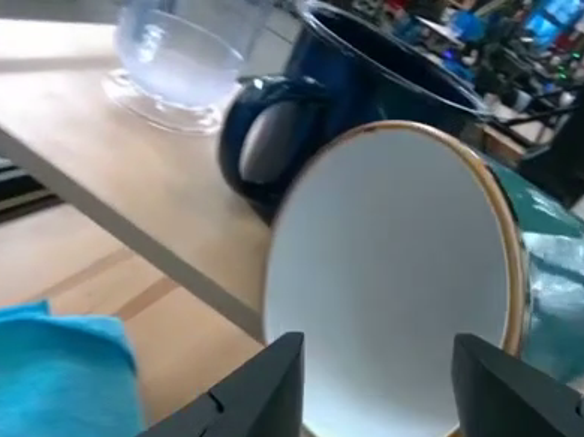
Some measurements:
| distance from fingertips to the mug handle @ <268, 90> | 12.0 centimetres |
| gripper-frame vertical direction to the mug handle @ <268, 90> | up |
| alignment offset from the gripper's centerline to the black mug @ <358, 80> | 0.5 centimetres left; 6.2 centimetres up |
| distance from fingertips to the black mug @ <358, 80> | 12.2 centimetres |
